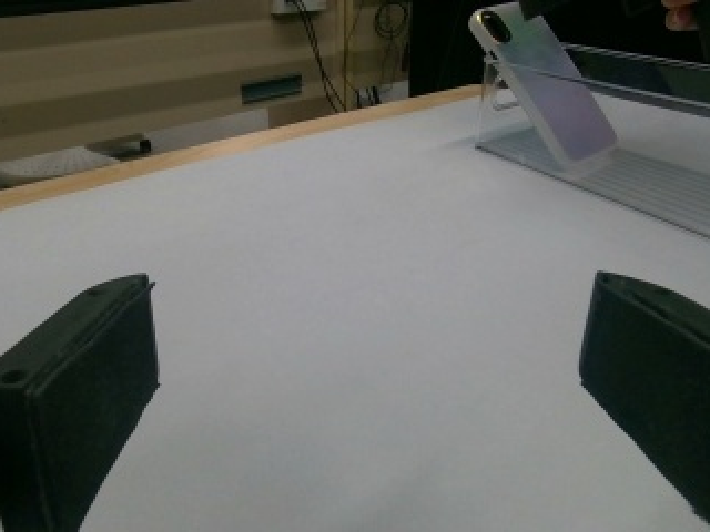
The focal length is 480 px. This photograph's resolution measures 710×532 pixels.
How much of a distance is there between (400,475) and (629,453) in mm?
82

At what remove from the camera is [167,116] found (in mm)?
1349

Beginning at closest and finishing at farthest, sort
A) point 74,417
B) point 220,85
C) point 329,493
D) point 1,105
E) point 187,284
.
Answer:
point 74,417 → point 329,493 → point 187,284 → point 1,105 → point 220,85

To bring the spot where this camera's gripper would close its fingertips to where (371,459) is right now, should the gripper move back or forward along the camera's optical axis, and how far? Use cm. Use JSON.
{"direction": "forward", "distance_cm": 5.9}

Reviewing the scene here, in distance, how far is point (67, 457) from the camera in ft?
0.206

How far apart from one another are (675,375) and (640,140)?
0.421 meters

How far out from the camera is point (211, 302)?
24.4cm

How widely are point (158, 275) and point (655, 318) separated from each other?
242 mm

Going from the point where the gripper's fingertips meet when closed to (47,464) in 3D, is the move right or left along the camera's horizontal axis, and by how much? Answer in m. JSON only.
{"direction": "left", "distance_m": 0.039}

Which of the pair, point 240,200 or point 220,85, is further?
point 220,85

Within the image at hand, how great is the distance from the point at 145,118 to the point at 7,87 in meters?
0.333

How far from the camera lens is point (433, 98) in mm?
608

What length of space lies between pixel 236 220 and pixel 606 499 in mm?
245

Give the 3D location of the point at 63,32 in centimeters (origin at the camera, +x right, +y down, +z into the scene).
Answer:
(-70.4, -56.6, 109.9)

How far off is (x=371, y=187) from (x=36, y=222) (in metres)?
0.235

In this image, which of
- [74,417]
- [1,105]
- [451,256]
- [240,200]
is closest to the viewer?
[74,417]

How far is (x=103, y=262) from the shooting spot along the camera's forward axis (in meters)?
0.271

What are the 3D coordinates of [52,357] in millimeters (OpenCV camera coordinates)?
(-41, 12, 62)

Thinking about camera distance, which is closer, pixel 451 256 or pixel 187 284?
pixel 187 284

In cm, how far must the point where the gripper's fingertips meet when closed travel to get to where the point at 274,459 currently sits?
8.9

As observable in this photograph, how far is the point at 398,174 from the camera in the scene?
37.9 cm

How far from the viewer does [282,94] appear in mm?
1510

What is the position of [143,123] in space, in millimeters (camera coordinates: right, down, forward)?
(-601, -406, 1315)

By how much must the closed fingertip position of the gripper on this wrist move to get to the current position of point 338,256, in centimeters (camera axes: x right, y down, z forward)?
(-1.0, -1.3, 16.7)

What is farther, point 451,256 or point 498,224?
point 498,224

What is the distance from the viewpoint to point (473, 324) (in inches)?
9.24

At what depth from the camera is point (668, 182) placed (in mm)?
363
